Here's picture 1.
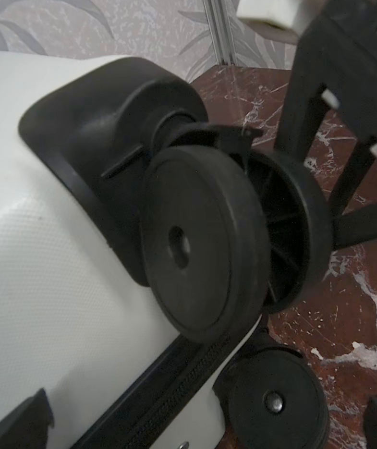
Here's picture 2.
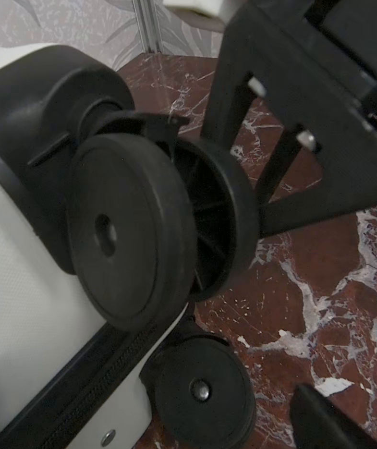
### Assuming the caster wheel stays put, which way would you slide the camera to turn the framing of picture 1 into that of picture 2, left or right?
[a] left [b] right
[b]

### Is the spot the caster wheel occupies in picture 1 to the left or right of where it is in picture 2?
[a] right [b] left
[a]

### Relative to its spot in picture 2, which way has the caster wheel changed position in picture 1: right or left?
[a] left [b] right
[b]

